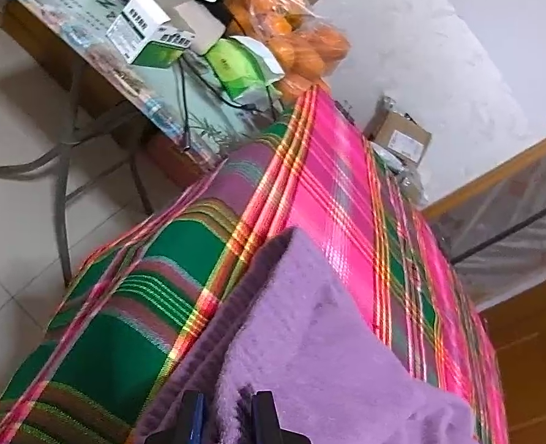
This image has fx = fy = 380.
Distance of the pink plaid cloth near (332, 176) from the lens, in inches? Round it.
15
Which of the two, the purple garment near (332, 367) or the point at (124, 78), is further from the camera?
point at (124, 78)
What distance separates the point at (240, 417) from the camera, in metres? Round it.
0.11
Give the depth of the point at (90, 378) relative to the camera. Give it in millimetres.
111
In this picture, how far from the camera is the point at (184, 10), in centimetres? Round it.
59
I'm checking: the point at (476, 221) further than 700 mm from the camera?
Yes.
